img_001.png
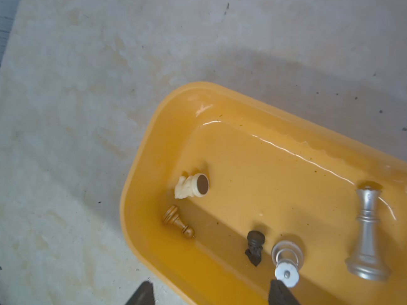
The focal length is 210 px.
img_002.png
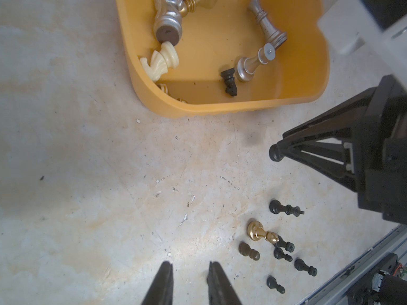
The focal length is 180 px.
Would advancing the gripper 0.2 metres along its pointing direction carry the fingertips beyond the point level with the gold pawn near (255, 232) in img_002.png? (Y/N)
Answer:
Y
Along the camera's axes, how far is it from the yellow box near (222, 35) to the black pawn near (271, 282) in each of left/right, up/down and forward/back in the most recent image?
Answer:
Right by 0.077 metres, down by 0.316 metres and forward by 0.026 metres
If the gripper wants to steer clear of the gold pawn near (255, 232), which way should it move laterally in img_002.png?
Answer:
Left
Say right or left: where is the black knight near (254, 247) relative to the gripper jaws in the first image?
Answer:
Right
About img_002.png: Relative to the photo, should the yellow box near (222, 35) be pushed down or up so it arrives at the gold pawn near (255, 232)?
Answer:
Down
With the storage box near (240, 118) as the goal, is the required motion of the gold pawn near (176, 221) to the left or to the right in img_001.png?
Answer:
Right
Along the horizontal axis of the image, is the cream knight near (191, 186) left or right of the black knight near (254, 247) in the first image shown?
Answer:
Left
